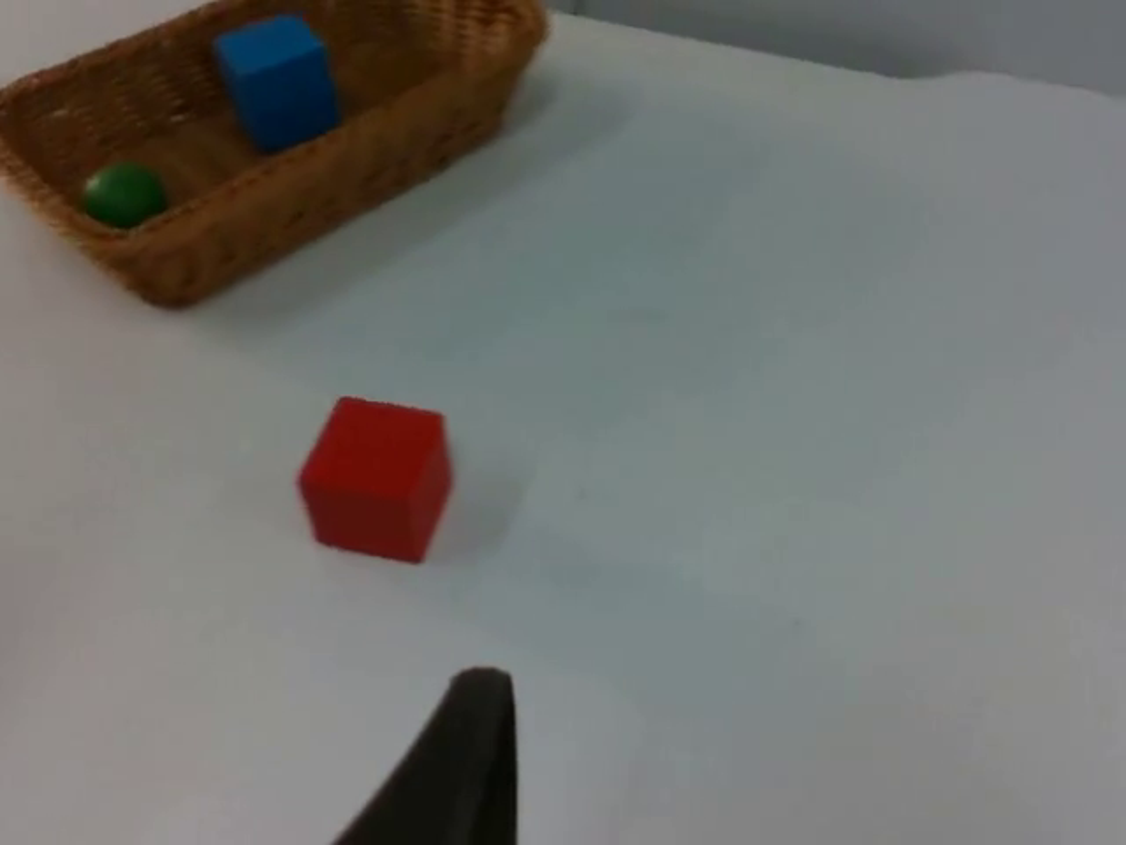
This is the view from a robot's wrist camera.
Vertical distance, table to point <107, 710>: 0.0 centimetres.
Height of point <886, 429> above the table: 0.0 centimetres.
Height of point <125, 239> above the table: 6.6 centimetres.
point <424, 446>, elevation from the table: 5.0 centimetres.
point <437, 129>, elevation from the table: 3.8 centimetres.
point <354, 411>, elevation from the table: 5.0 centimetres.
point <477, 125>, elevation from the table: 2.2 centimetres.
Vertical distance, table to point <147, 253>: 5.8 centimetres.
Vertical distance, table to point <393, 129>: 5.6 centimetres.
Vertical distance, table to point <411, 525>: 3.0 centimetres.
